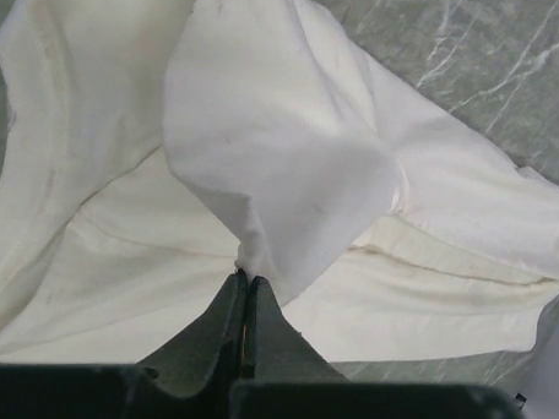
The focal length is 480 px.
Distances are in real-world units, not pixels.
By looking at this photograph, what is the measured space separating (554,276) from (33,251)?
576 mm

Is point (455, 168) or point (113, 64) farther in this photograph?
point (455, 168)

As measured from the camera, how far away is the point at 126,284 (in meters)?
0.307

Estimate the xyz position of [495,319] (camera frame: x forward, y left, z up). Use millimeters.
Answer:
(599, -272, -138)

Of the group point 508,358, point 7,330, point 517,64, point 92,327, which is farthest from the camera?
point 508,358

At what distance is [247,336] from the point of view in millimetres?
99

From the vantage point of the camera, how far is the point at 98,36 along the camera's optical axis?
0.792 feet

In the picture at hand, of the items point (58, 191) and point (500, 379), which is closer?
point (58, 191)

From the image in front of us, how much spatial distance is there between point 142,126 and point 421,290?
0.330 m

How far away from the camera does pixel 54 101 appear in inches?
9.48

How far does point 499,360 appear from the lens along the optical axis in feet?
2.216

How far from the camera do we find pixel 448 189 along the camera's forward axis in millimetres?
429

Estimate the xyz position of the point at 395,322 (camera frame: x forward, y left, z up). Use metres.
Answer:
(0.489, -0.118, -0.116)

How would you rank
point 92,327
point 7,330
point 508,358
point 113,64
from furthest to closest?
point 508,358
point 92,327
point 7,330
point 113,64

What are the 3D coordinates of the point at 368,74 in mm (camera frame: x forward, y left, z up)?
(336, -61, 93)

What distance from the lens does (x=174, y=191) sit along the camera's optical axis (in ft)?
0.978

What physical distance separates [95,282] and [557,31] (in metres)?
0.444

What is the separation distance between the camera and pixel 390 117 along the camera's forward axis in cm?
35.7

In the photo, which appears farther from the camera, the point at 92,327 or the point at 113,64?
the point at 92,327

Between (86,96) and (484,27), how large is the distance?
0.311 m

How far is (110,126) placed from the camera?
26.2 cm

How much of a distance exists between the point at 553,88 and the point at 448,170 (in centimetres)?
15.9

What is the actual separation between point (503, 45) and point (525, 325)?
40.4 cm
